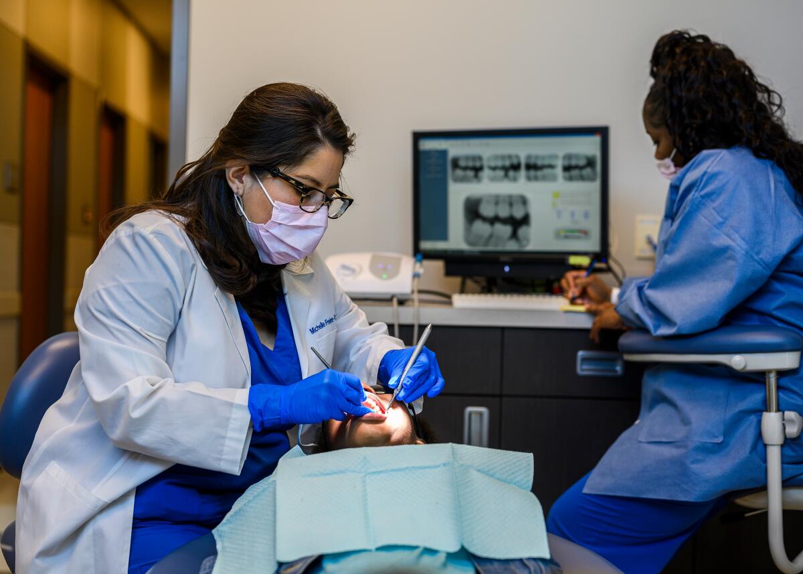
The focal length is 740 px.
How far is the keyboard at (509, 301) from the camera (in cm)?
202.0
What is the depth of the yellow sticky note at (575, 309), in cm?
198.3
